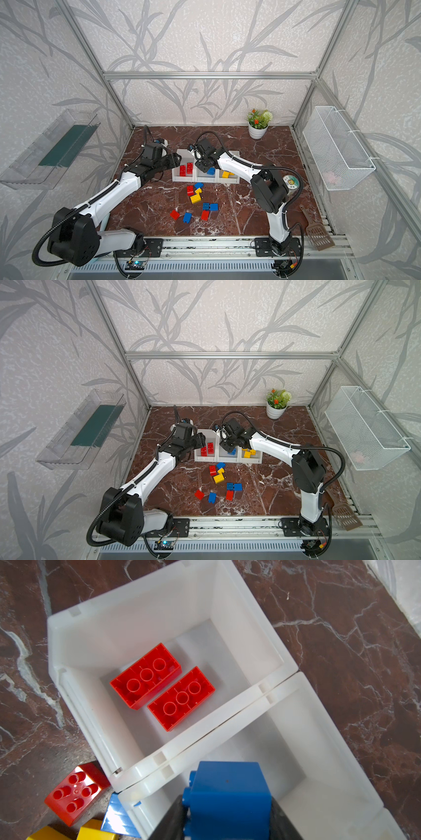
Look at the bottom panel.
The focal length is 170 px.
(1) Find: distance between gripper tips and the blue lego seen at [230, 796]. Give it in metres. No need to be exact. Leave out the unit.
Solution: 0.02
